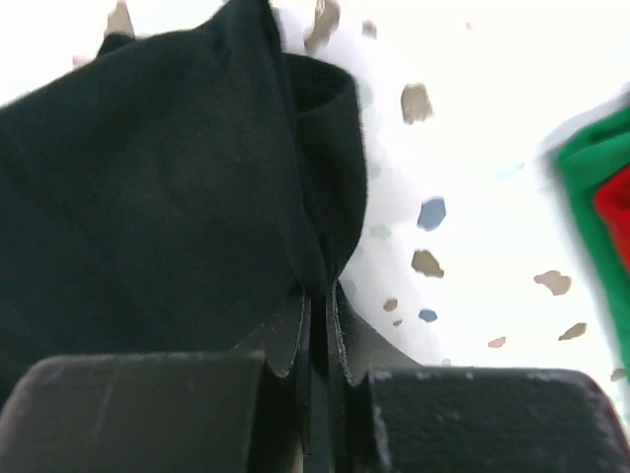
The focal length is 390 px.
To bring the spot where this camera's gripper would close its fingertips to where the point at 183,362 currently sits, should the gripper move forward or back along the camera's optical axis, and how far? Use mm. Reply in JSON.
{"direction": "back", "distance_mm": 116}

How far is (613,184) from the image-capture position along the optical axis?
0.134m

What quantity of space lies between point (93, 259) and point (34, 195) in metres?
0.037

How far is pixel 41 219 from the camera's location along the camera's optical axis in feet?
0.571

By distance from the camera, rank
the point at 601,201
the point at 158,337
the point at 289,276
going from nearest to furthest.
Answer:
the point at 601,201 < the point at 289,276 < the point at 158,337

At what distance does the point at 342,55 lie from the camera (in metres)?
0.141

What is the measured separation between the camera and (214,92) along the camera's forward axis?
0.482ft

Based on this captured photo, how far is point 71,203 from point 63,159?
0.022m

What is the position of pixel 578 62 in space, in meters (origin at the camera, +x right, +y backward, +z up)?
(0.093, -0.139, 0.066)

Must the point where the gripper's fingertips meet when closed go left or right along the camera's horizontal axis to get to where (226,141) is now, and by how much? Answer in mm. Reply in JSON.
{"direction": "left", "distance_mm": 37}

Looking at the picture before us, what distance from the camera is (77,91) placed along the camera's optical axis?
0.144 meters

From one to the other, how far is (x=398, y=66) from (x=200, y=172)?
0.089 metres

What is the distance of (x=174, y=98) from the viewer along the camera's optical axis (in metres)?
0.149

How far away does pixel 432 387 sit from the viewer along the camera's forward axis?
0.106ft

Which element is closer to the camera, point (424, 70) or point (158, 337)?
point (424, 70)

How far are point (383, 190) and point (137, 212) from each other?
0.109 m

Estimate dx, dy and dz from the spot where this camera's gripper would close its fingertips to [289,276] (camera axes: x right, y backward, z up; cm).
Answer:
(-1.4, -3.0, 0.2)

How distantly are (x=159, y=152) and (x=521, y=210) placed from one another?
0.156 metres

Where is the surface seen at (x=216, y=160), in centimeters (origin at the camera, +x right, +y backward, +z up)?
(-4.4, -15.9, 3.4)

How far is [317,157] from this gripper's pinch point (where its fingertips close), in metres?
0.051

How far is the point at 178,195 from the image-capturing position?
0.551 feet

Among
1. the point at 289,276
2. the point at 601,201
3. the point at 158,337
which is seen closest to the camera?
the point at 601,201

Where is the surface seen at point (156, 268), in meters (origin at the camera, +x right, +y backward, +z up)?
(-0.080, -0.186, -0.012)

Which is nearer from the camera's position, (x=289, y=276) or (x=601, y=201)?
(x=601, y=201)

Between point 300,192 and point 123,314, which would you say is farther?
point 123,314

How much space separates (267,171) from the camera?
155 millimetres

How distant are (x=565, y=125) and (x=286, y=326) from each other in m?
0.135
